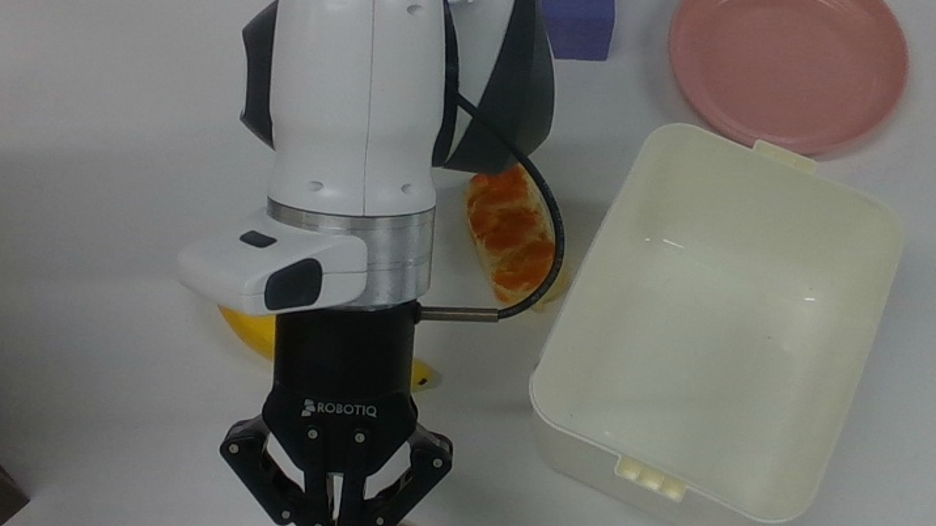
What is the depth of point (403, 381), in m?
0.623
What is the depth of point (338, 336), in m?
0.593
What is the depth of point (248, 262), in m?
0.550
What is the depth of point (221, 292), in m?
0.552
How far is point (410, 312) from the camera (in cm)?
62.0
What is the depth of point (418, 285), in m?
0.602
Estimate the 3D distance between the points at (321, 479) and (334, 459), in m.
0.013
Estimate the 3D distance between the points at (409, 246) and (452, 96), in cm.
10.7
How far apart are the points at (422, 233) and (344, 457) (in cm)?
13.7
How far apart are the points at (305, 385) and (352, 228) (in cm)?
9.1
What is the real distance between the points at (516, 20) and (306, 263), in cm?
20.3
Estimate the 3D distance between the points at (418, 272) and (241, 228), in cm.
9.2
